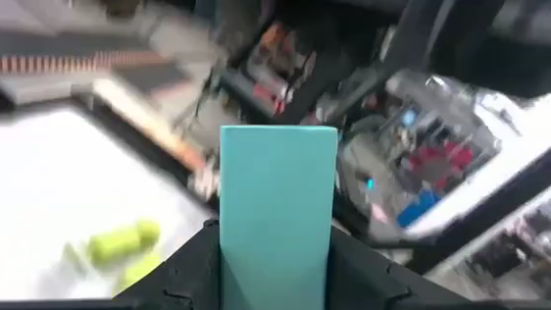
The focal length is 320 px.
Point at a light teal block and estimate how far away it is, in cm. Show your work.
Location: (277, 158)
Opposite edges: (220, 232), (329, 234)
Size in the image = √((329 − 220)² + (234 − 232)²) = 109 px
Actual size ≈ 2.9 cm
Depth = focal length × actual size / size in the image = 320 × 2.9 / 109 = 8.5 cm
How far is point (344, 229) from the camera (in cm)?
93.9
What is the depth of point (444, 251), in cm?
54.6
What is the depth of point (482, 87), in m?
0.12
